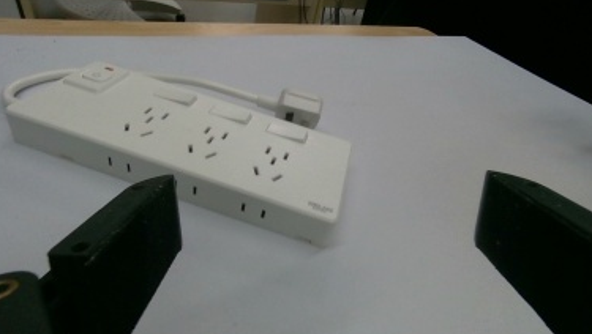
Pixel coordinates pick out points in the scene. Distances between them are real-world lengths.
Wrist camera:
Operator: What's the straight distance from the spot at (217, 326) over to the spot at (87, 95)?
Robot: 17.9 cm.
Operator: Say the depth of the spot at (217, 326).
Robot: 16.1 cm.
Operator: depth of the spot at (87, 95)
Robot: 23.3 cm.
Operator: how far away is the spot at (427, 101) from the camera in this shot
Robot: 40.7 cm.
